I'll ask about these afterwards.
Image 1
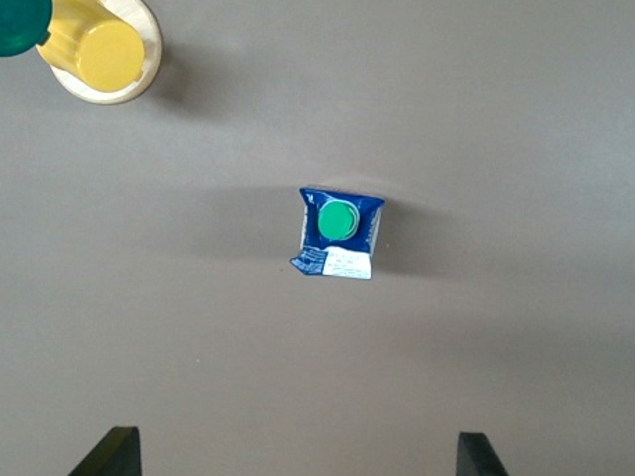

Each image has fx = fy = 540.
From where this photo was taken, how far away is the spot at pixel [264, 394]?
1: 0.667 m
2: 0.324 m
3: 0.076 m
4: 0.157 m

1: 0.667 m

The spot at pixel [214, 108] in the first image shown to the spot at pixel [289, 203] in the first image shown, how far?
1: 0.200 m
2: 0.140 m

2: 0.140 m

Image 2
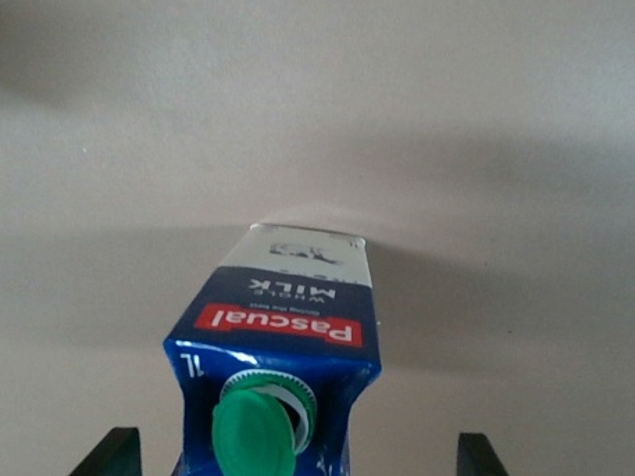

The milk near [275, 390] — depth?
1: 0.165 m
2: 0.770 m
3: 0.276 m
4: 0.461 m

1: 0.165 m

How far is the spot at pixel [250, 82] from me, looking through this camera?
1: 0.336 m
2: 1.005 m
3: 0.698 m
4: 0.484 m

1: 0.336 m

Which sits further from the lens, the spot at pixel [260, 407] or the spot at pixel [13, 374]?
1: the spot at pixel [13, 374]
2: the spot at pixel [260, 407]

1: the spot at pixel [13, 374]

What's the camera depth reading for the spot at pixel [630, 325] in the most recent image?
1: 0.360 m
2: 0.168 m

1: 0.360 m

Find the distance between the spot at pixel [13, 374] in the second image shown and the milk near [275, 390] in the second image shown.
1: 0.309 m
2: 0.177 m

1: 0.309 m

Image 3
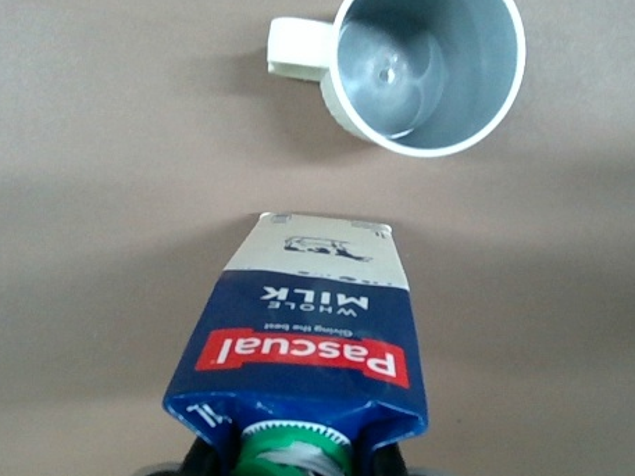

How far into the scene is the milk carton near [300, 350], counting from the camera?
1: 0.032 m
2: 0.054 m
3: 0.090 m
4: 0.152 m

4: 0.152 m

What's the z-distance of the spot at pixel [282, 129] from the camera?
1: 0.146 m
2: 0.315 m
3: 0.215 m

2: 0.315 m

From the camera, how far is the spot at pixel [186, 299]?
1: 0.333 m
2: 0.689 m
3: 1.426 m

1: 0.333 m

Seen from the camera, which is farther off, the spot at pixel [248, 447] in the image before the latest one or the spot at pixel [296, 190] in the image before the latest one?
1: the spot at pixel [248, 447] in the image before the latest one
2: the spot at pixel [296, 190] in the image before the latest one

2: the spot at pixel [296, 190] in the image before the latest one

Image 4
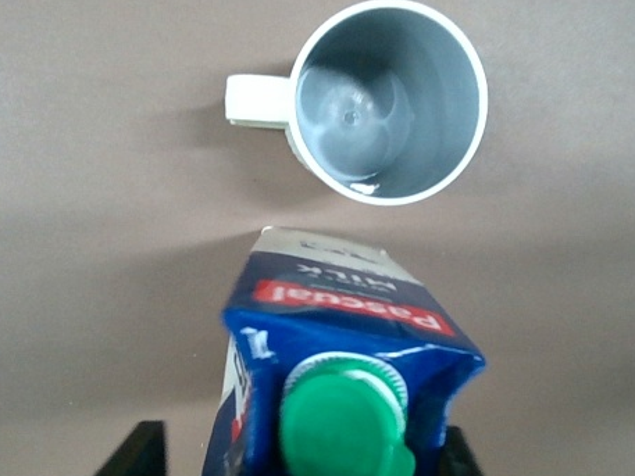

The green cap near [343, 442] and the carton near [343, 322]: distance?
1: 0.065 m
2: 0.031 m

2: 0.031 m

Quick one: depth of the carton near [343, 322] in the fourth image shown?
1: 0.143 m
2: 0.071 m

1: 0.143 m

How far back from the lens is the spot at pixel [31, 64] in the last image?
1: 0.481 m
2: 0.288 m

2: 0.288 m

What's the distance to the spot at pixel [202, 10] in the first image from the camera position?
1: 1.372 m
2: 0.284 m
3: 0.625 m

3: 0.625 m

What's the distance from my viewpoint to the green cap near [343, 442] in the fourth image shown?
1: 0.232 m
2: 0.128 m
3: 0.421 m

2: 0.128 m

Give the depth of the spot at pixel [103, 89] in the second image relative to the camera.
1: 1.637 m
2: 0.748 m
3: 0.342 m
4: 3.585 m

3: 0.342 m

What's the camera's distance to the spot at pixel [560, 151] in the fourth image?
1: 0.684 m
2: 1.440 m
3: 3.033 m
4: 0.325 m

4: 0.325 m

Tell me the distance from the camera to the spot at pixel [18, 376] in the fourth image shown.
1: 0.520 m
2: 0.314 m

2: 0.314 m

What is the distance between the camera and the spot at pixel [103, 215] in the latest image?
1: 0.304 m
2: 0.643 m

1: 0.304 m

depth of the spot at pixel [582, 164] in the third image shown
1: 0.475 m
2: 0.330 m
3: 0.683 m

2: 0.330 m

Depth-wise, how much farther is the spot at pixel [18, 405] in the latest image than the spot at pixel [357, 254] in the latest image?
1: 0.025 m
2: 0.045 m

2: 0.045 m

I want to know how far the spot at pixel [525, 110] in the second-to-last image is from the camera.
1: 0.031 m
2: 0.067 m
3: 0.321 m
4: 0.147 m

3: 0.321 m

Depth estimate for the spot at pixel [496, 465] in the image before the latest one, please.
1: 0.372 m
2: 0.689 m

1: 0.372 m

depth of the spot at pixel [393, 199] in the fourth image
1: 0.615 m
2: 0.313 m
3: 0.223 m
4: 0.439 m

3: 0.223 m

